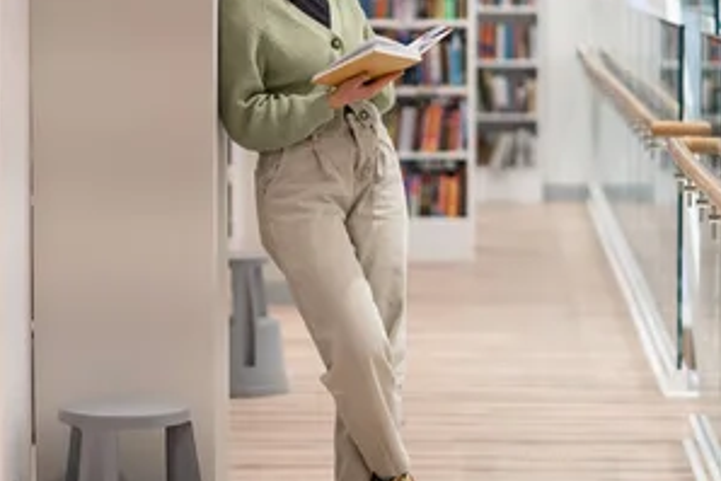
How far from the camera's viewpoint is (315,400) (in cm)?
807

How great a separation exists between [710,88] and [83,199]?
2.37 meters

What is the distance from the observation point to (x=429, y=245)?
12.5 meters

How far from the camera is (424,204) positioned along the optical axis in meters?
12.6

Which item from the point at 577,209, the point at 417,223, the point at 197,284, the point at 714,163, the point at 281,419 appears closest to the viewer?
the point at 197,284

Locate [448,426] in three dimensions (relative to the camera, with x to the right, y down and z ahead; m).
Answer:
(0.27, 0.58, 7.51)

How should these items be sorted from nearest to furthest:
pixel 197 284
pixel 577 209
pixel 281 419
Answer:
pixel 197 284, pixel 281 419, pixel 577 209

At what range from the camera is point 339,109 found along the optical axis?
5.19m

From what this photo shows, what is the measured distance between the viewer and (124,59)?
199 inches

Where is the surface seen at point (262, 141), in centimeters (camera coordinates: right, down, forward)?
(-21, -21, 508)

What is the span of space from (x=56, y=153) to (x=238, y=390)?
320 cm

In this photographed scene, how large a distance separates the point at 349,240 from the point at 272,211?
0.59 ft

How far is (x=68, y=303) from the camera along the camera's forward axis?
200 inches

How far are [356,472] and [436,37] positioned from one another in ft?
3.19

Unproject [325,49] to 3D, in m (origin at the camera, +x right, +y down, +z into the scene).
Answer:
(-0.08, -0.41, 5.20)

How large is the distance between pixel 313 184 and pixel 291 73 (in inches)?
9.6

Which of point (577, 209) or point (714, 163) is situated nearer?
point (714, 163)

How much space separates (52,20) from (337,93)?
2.02 ft

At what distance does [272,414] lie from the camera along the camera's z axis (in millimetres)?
7755

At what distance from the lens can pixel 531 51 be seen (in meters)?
16.0

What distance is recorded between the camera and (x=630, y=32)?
10648mm

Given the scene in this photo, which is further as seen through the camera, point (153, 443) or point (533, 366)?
point (533, 366)

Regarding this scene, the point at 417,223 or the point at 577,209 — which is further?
the point at 577,209
